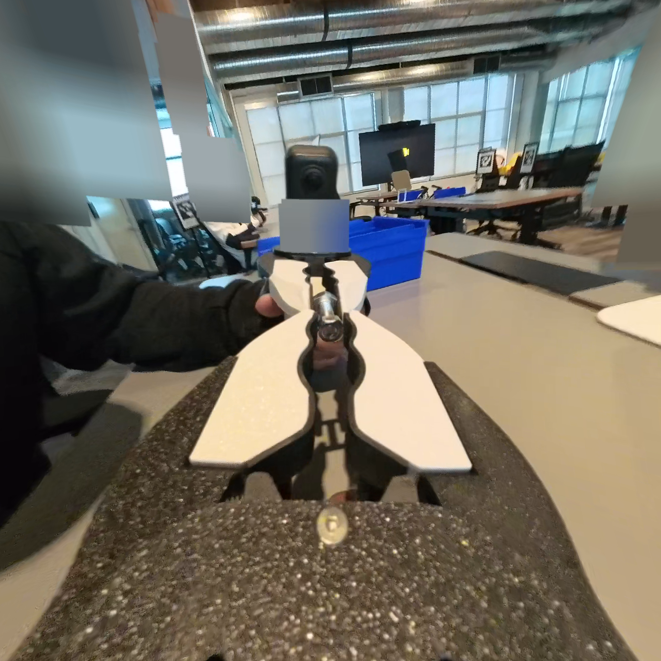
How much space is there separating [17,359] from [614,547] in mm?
442

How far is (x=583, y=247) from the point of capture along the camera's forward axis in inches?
119.04

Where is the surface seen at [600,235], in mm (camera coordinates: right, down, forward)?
(3237, -1133, 3324)

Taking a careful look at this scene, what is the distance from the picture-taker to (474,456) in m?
0.064

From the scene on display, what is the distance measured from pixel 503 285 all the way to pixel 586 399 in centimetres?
26.7

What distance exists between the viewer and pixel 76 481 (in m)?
0.218

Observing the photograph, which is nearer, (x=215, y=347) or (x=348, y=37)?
(x=215, y=347)

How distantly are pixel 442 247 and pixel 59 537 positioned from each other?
0.787 m

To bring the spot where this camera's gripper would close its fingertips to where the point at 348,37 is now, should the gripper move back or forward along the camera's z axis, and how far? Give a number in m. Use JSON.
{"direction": "forward", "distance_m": 3.730}

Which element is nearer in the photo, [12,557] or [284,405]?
[284,405]

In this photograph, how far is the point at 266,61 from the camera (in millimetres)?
4123

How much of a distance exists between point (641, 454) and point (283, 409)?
0.238m

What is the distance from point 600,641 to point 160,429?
0.088 metres

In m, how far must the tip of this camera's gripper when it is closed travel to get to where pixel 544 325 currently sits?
0.303

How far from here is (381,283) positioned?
0.506 meters

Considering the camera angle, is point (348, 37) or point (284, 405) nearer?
point (284, 405)

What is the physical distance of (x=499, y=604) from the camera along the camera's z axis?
4.0cm

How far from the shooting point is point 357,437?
6.9cm

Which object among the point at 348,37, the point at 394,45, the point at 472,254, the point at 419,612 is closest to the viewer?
the point at 419,612

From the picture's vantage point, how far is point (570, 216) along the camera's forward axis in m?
2.605

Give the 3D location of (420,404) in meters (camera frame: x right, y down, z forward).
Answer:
(0.025, 0.020, 0.076)

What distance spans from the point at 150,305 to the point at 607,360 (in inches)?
19.28

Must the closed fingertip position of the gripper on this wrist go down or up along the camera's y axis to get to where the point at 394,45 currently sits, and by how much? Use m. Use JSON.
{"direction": "up", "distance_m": 4.426}

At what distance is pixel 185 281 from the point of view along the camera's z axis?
15.042ft

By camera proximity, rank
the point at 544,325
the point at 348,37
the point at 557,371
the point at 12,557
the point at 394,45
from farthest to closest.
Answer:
the point at 394,45 → the point at 348,37 → the point at 544,325 → the point at 557,371 → the point at 12,557

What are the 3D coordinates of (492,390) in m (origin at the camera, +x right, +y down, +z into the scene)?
(0.140, 0.053, 0.241)

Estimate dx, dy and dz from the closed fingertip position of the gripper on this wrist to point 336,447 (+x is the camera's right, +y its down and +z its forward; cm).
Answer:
(0.5, 10.0, 6.9)
